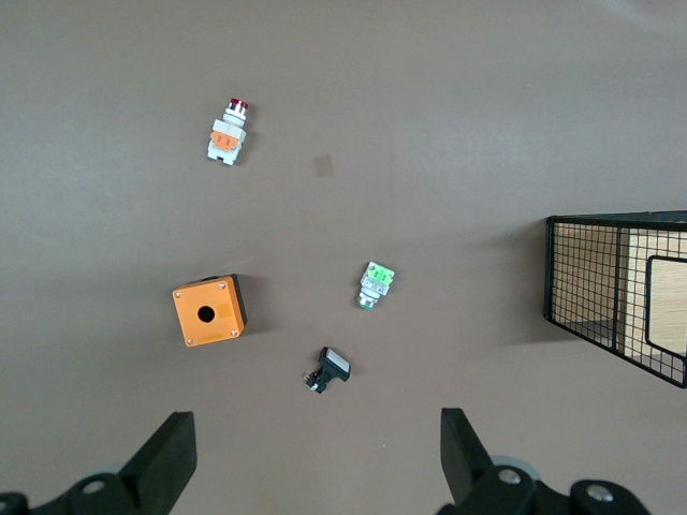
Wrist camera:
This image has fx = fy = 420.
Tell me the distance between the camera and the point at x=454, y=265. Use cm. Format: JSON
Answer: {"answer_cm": 61.1}
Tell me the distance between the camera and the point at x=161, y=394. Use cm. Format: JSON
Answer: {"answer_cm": 61.0}
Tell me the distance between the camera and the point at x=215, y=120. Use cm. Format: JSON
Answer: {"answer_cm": 54.9}
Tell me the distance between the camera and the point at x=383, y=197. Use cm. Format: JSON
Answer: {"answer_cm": 59.1}
